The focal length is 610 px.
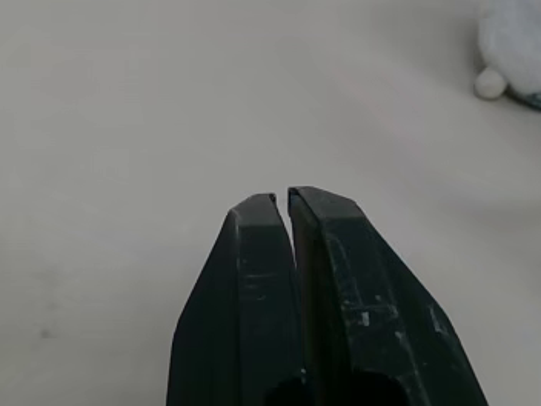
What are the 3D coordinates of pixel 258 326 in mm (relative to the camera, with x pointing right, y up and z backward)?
(-1, -13, -68)

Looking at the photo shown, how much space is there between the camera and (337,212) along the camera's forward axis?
0.09 meters

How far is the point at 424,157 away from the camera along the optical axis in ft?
0.71

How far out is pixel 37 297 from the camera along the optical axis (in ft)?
0.52

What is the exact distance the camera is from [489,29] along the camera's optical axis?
8.81 inches

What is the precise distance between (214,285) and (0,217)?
121 millimetres

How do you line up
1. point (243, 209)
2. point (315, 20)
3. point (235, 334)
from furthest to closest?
point (315, 20) > point (243, 209) > point (235, 334)

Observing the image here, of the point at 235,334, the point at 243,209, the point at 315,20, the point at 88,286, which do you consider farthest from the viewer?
the point at 315,20

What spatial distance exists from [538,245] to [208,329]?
153 millimetres

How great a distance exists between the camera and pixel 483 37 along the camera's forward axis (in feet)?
0.75

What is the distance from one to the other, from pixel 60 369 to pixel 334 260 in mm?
99

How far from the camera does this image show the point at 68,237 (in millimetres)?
173

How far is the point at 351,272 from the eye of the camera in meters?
0.07

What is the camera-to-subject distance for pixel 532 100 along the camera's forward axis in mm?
225

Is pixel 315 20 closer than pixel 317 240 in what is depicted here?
No

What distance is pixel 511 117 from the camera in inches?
9.44

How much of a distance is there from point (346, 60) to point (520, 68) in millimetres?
69

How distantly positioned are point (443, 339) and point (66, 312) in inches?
4.56

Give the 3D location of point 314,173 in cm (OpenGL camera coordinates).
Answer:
(1.4, 1.0, -20.3)

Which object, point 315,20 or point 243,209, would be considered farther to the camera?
point 315,20

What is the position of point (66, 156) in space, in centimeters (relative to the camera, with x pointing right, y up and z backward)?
(-6.7, 1.5, -19.3)

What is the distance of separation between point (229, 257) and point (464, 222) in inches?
5.26

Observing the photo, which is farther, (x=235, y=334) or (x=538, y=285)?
(x=538, y=285)
